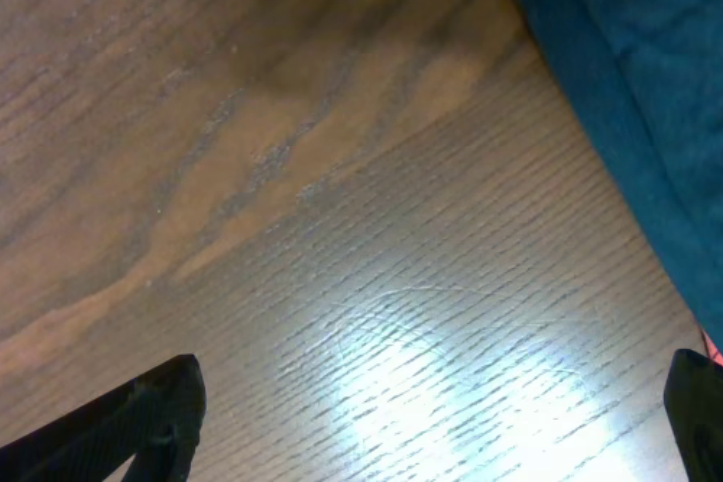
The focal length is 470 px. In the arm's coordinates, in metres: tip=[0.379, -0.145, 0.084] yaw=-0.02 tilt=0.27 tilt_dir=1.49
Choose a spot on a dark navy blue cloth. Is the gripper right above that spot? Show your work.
Dark navy blue cloth: pixel (722, 61)
Going straight down, the gripper lands at: (428, 269)
Gap right in the picture ≈ 0.101 m
Gap up in the picture ≈ 0.078 m
Picture right, in the arm's axes = (cos(yaw), sin(yaw)) = (cos(-0.02), sin(-0.02)) = (1.000, -0.020)
Picture up, in the arm's axes = (-sin(yaw), cos(yaw)) = (0.020, 1.000)
Move = gap right * picture right + gap up * picture up = 0.101 * (1.000, -0.020) + 0.078 * (0.020, 1.000) = (0.103, 0.076) m
New position = tip + move = (0.379, -0.145) + (0.103, 0.076) = (0.482, -0.069) m
Length of the move = sqrt(0.103^2 + 0.076^2) = 0.128 m
Lined up (within 0.02 m)? 0.128 >= 0.02, so no
